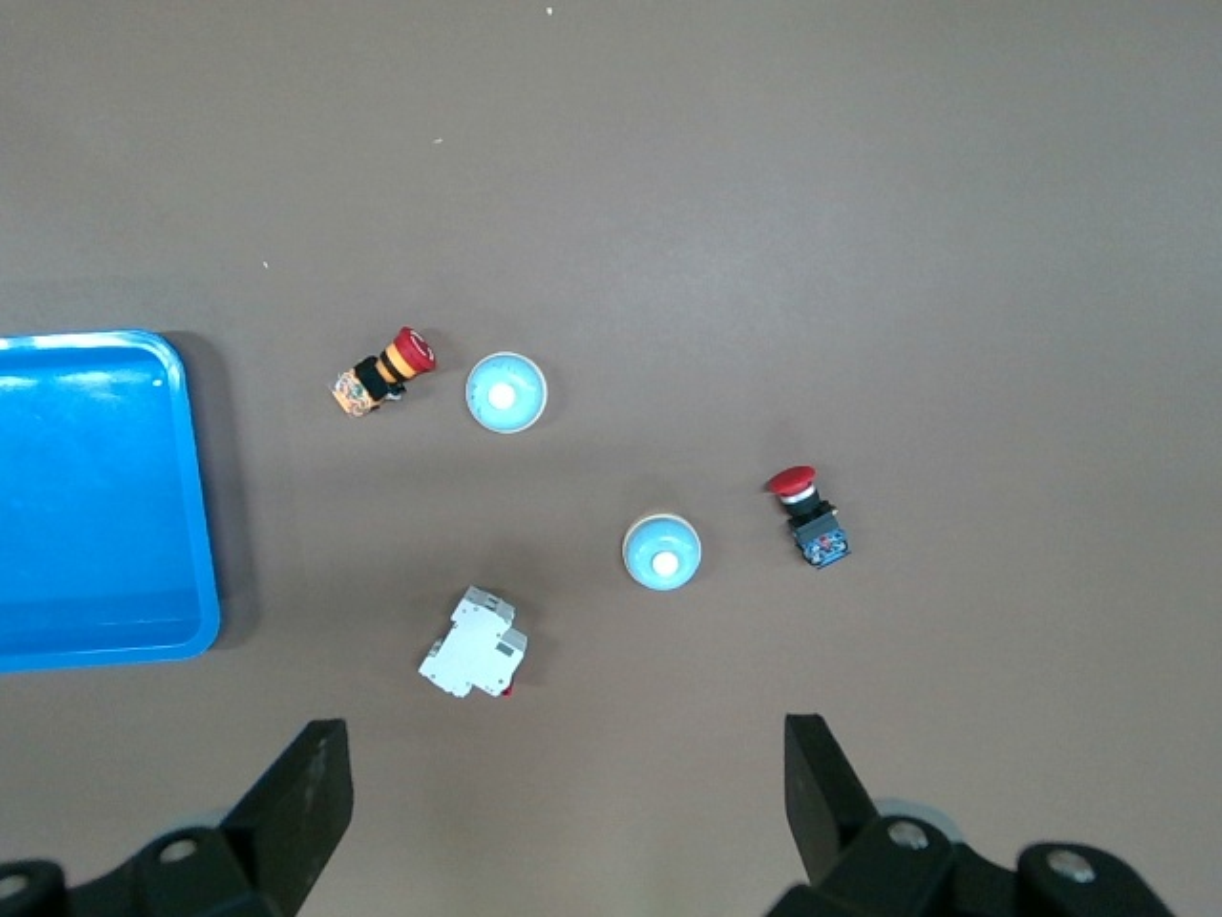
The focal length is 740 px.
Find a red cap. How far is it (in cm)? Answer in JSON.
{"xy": [413, 348], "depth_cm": 55.8}
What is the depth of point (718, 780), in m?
0.650
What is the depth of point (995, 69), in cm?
56.8
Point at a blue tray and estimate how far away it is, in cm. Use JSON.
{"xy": [107, 581], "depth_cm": 61.0}
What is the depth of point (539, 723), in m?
0.639
